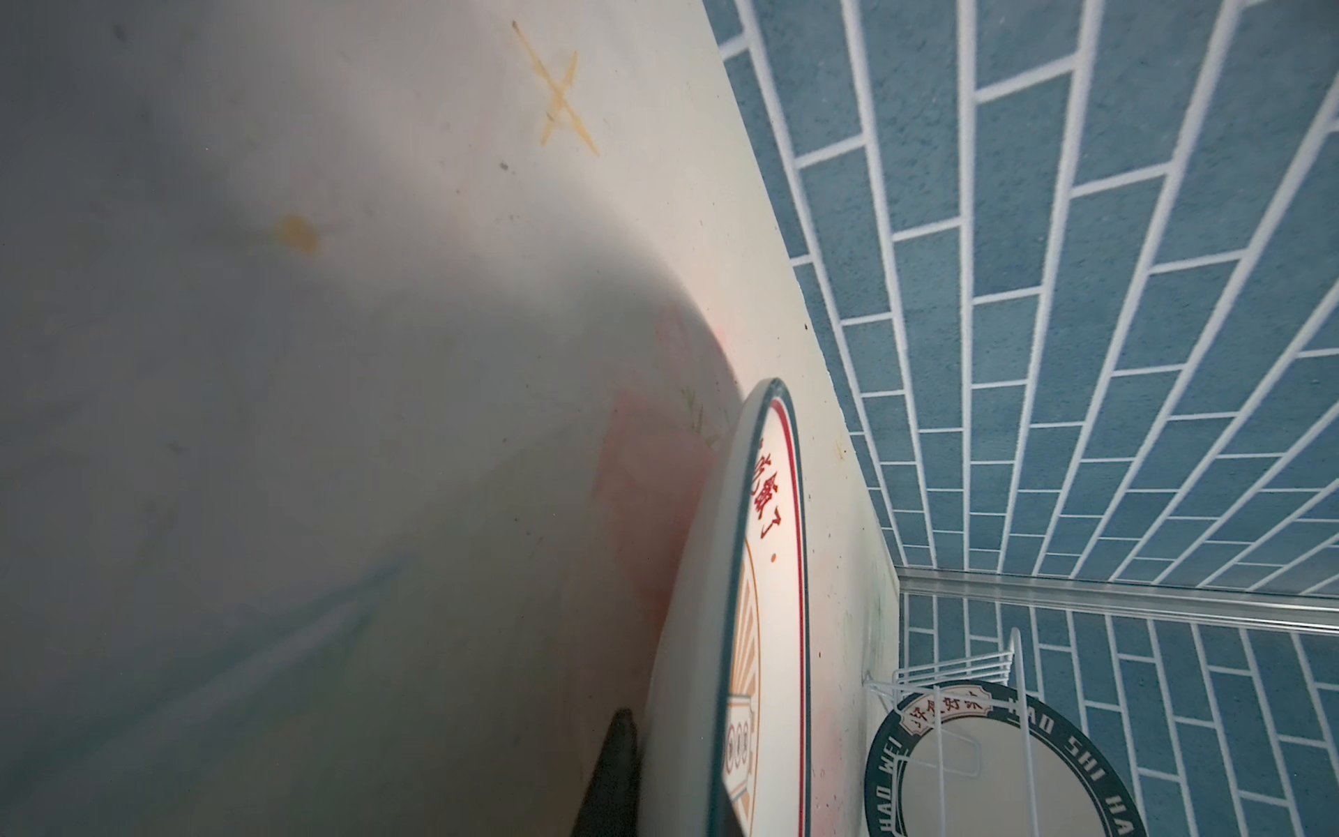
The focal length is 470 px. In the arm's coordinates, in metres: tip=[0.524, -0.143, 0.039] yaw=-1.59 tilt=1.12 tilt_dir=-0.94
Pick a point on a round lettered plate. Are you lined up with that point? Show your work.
Round lettered plate: at (1085, 803)
Where the gripper would land if lowered vertically: (562, 707)
Error right in the image ≈ 0.365 m
Error up in the image ≈ -0.146 m
Image right, in the arm's axes = (cos(yaw), sin(yaw)) = (cos(-1.59), sin(-1.59)) = (-0.019, -1.000)
Image up, in the arm's axes = (-sin(yaw), cos(yaw)) = (1.000, -0.019)
Move = error right × image right + error up × image up = 0.365 × (-0.019, -1.000) + (-0.146) × (1.000, -0.019) = (-0.153, -0.362) m
New position = tip + move = (0.524, -0.143) + (-0.153, -0.362) = (0.371, -0.505) m
Length of the move = √((-0.153)² + (-0.362)²) = 0.393 m
Lined up (within 0.02 m)? 0.393 ≥ 0.02, so no
